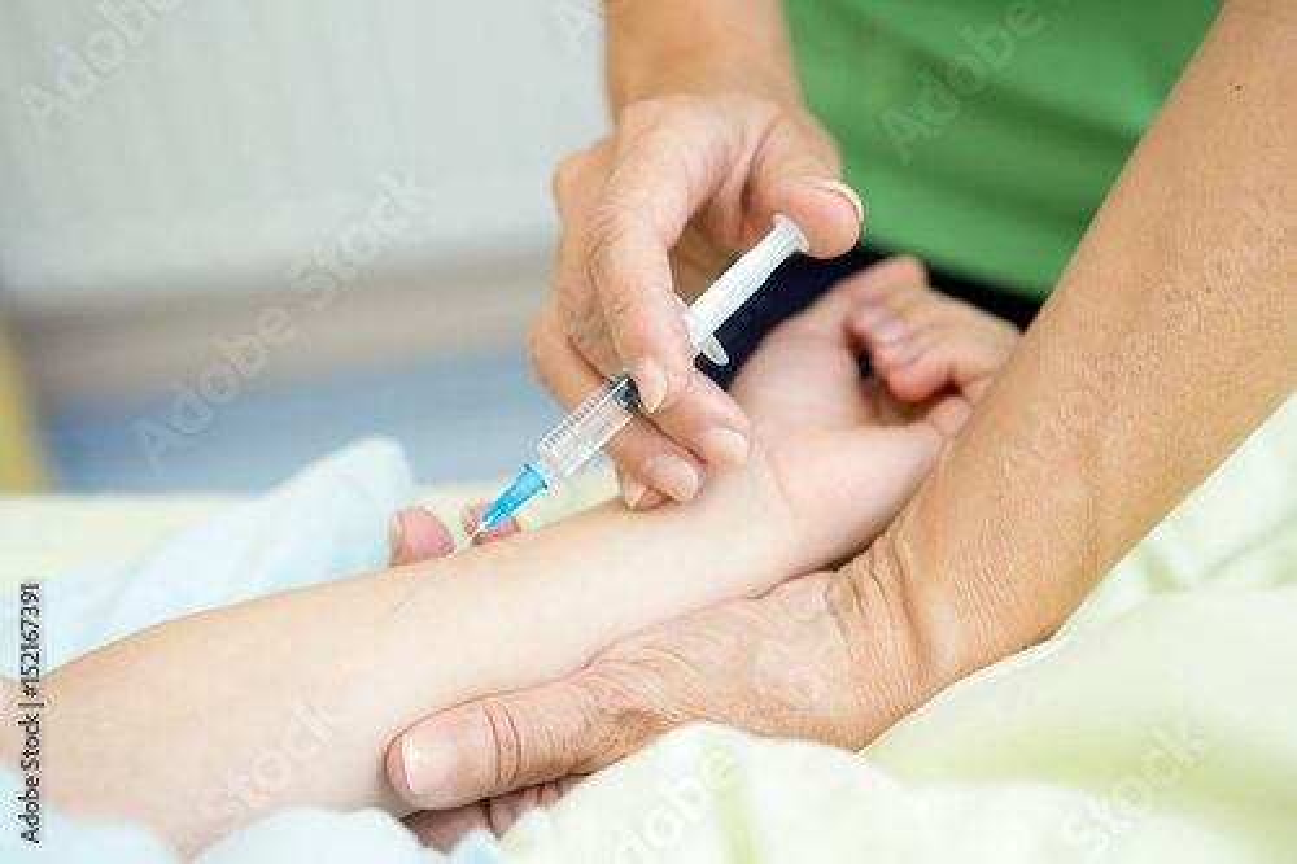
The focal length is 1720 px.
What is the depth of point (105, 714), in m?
0.35
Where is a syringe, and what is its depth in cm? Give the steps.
Location: (621, 385)
Edge pixels: (387, 613), (797, 229)
Apparent size = sqrt((797 - 387)^2 + (613 - 229)^2) = 562 px
Actual size ≈ 12.5 cm
Depth = focal length * actual size / apparent size = 1720 * 12.5 / 562 = 38.3 cm
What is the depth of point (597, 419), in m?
0.38
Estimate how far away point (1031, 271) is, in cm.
49.4
